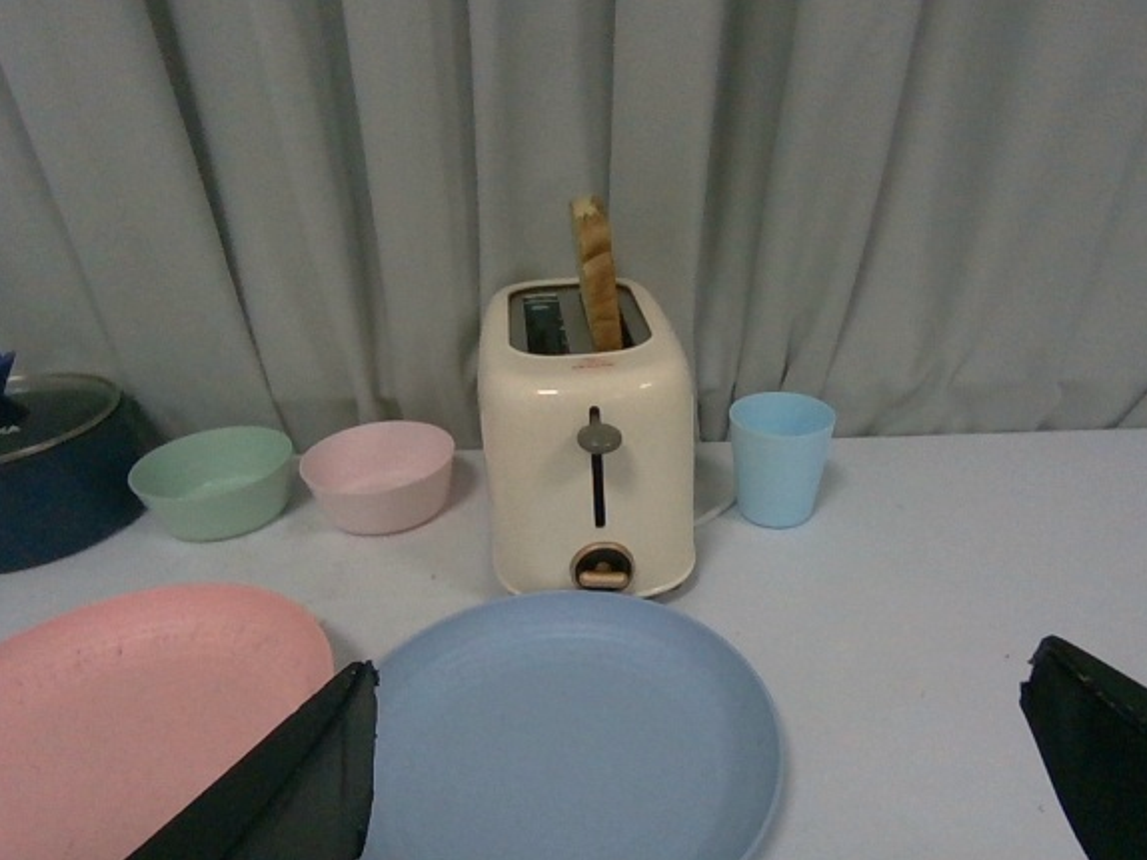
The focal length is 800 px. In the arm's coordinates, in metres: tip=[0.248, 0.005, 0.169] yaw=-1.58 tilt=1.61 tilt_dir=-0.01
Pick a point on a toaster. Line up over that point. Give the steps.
Toaster: at (588, 429)
Where the gripper would land: below the image
Error right in the image: about -0.021 m
Error up in the image: about 0.327 m
Image right, in the arm's axes = (cos(yaw), sin(yaw)) = (cos(-1.58), sin(-1.58)) = (-0.009, -1.000)
Image up, in the arm's axes = (-sin(yaw), cos(yaw)) = (1.000, -0.009)
Move = error right * image right + error up * image up = -0.021 * (-0.009, -1.000) + 0.327 * (1.000, -0.009) = (0.327, 0.018) m
Goal = tip + move = (0.248, 0.005) + (0.327, 0.018) = (0.575, 0.023) m
Distance to move = sqrt(0.327^2 + 0.018^2) = 0.327 m
Lined up to begin with (within 0.02 m)? 0.327 >= 0.02, so no
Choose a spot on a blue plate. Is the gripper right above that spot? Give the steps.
Blue plate: at (578, 769)
Where the gripper would land: below the image
Error right in the image: about -0.029 m
Error up in the image: about 0.216 m
Image right, in the arm's axes = (cos(yaw), sin(yaw)) = (cos(-1.58), sin(-1.58)) = (-0.009, -1.000)
Image up, in the arm's axes = (-sin(yaw), cos(yaw)) = (1.000, -0.009)
Move = error right * image right + error up * image up = -0.029 * (-0.009, -1.000) + 0.216 * (1.000, -0.009) = (0.216, 0.027) m
Goal = tip + move = (0.248, 0.005) + (0.216, 0.027) = (0.464, 0.032) m
Distance to move = sqrt(0.216^2 + 0.027^2) = 0.218 m
Lined up (within 0.02 m)? 0.218 >= 0.02, so no
